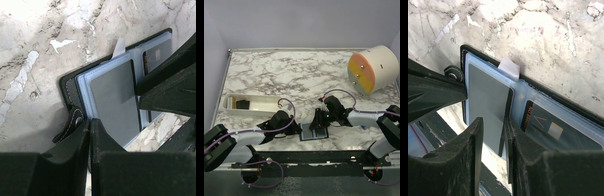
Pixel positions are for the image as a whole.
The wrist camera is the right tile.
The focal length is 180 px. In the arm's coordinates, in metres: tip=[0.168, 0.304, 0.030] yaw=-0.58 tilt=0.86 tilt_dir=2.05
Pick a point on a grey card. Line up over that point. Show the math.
Grey card: at (485, 96)
Spot straight below the gripper: (500, 117)
Gap right in the image: about -0.019 m
Gap up in the image: about 0.014 m
Image right, in the arm's axes = (cos(yaw), sin(yaw)) = (cos(-0.58), sin(-0.58)) = (0.836, -0.548)
Image up, in the arm's axes = (-sin(yaw), cos(yaw)) = (0.548, 0.836)
Move = gap right * image right + gap up * image up = -0.019 * (0.836, -0.548) + 0.014 * (0.548, 0.836) = (-0.008, 0.022) m
Goal = tip + move = (0.168, 0.304) + (-0.008, 0.022) = (0.160, 0.326) m
Distance to move = sqrt((-0.008)^2 + 0.022^2) = 0.023 m
Lined up already (within 0.02 m)? 0.023 >= 0.02, so no
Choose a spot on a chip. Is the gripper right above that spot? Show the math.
Chip: at (560, 130)
Spot straight below the gripper: (500, 117)
Gap right in the image: about 0.054 m
Gap up in the image: about 0.015 m (as if seen from straight overhead; perspective puts the point's pixel below the landing spot)
Image right, in the arm's axes = (cos(yaw), sin(yaw)) = (cos(-0.58), sin(-0.58)) = (0.836, -0.548)
Image up, in the arm's axes = (-sin(yaw), cos(yaw)) = (0.548, 0.836)
Move = gap right * image right + gap up * image up = 0.054 * (0.836, -0.548) + 0.015 * (0.548, 0.836) = (0.053, -0.017) m
Goal = tip + move = (0.168, 0.304) + (0.053, -0.017) = (0.221, 0.287) m
Distance to move = sqrt(0.053^2 + (-0.017)^2) = 0.056 m
Lined up (within 0.02 m)? 0.056 >= 0.02, so no
